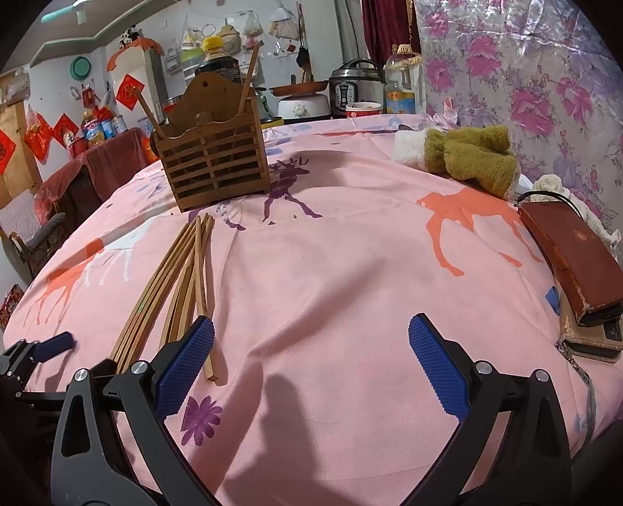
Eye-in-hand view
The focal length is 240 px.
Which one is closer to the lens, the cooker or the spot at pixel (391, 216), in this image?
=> spot at pixel (391, 216)
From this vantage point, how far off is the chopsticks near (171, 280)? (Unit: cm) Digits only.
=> 20.3
